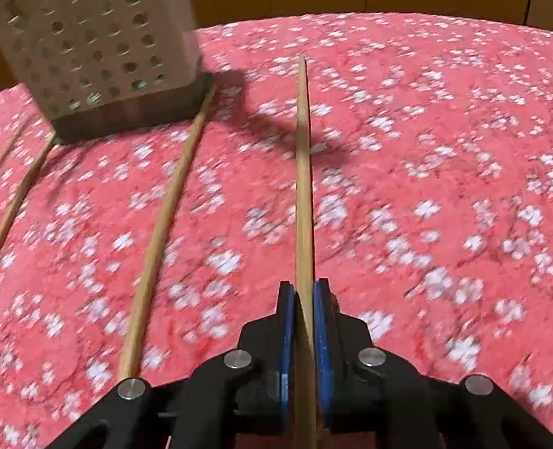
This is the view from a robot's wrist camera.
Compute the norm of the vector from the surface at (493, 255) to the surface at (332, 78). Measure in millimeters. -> 161
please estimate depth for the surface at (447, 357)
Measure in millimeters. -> 110
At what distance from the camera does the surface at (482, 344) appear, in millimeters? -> 109
